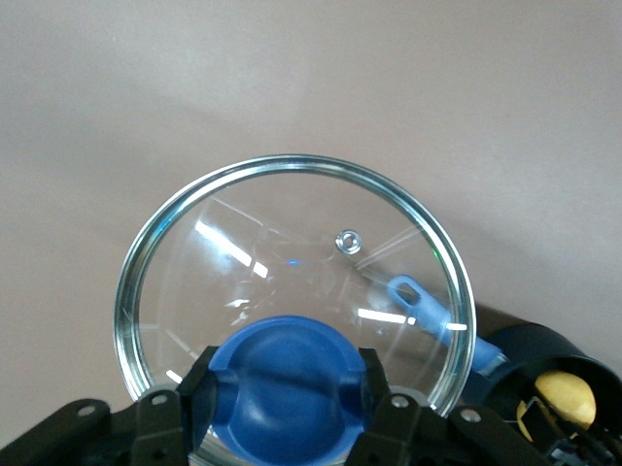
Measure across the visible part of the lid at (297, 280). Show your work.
Physical span ≈ 16.5 cm
Edges: (122, 271), (469, 290)
Span in the image = sqrt((469 - 122)^2 + (290 - 271)^2) = 348 px
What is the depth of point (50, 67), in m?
0.440
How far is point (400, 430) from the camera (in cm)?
9.7
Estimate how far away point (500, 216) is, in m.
0.454
